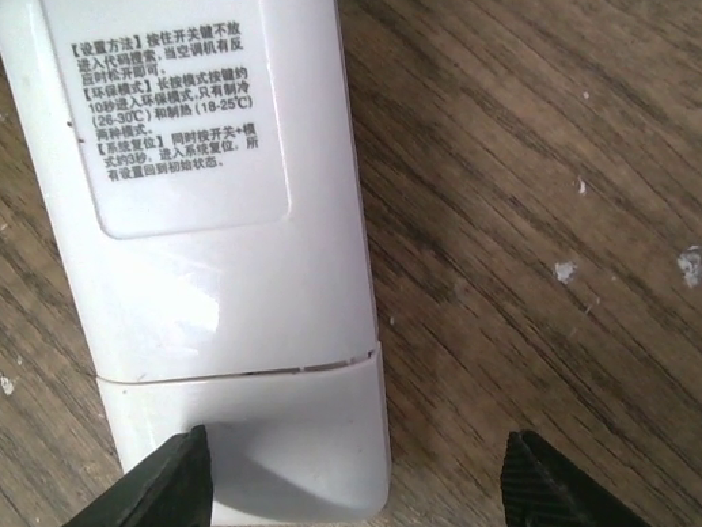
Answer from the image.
Camera distance of pixel (657, 511)?
A) 0.10 metres
B) 0.22 metres
A
Pixel (7, 156) is how far from the camera?
A) 0.30 metres
B) 0.20 metres
C) 0.14 metres
D) 0.43 metres
C
Would pixel (698, 94) be more than 0.2 metres from the camera in this shot?
A) No
B) Yes
A
Calculate the distance from pixel (698, 94) to pixel (317, 178).
A) 0.05 metres
B) 0.03 metres
C) 0.13 metres
D) 0.08 metres
D
